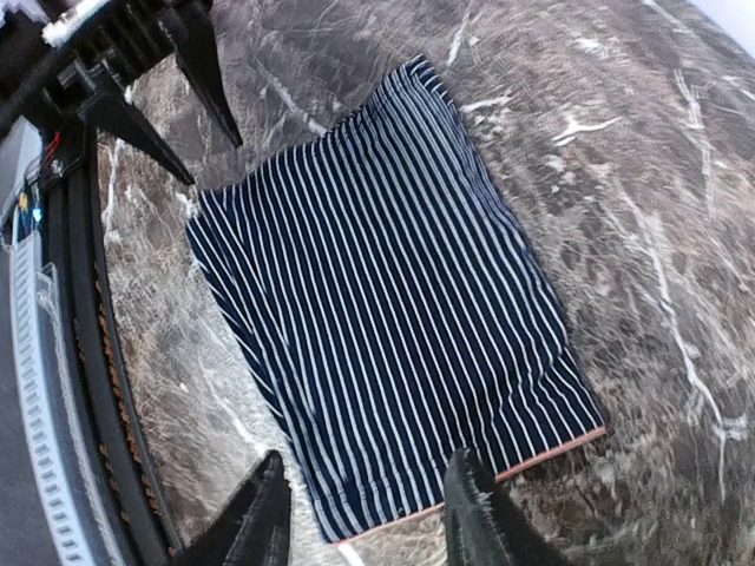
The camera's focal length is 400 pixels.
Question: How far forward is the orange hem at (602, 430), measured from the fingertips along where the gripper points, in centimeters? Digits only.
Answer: 7.2

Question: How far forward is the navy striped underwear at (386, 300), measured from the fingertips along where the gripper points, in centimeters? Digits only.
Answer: 14.1

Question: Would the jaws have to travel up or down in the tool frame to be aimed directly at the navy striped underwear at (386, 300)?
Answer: down

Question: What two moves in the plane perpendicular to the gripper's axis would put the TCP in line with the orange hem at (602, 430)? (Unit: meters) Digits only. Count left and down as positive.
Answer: [-0.129, 0.066]

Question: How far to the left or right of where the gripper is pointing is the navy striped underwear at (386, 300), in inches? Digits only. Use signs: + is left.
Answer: -0.4

